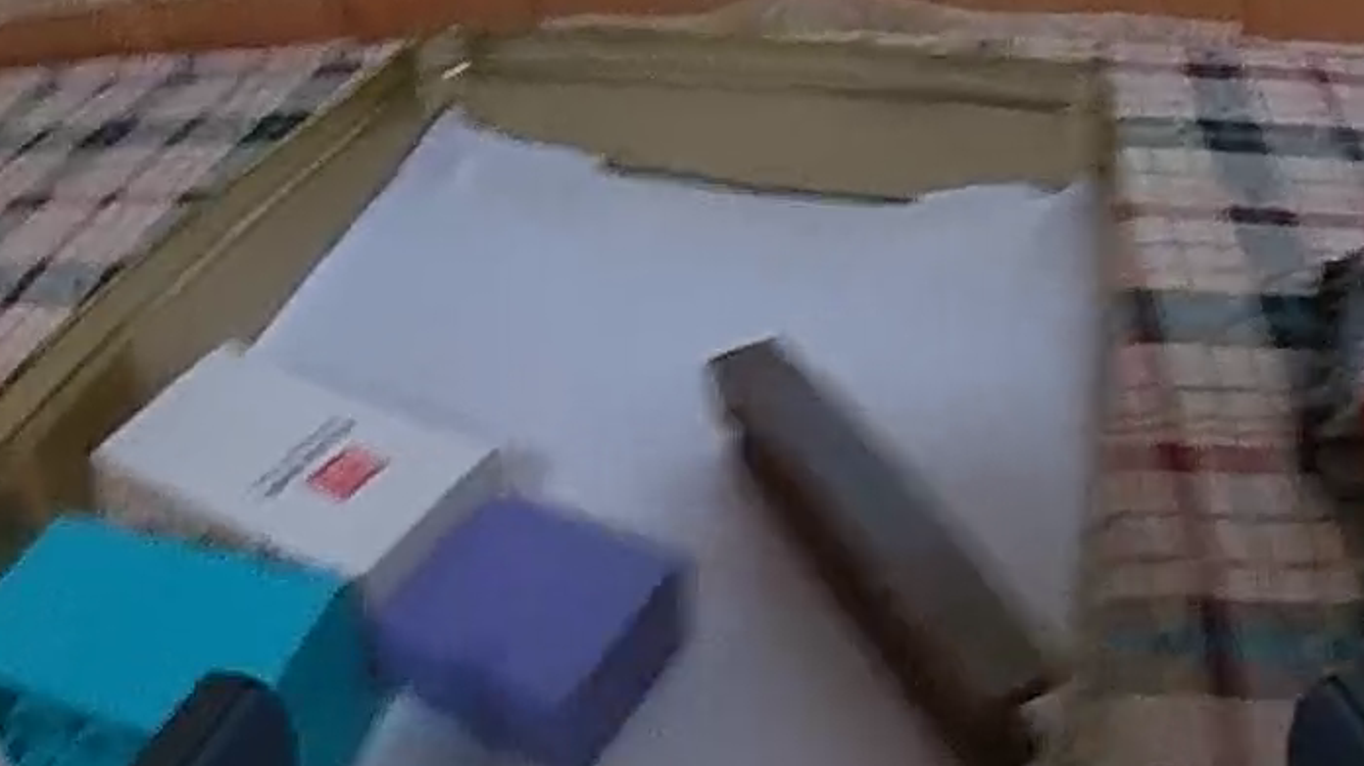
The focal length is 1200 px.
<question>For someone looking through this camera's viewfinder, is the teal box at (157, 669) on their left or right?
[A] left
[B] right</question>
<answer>A</answer>
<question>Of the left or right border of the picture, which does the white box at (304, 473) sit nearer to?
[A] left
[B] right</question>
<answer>A</answer>
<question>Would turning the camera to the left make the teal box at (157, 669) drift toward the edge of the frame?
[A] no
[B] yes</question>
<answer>A</answer>
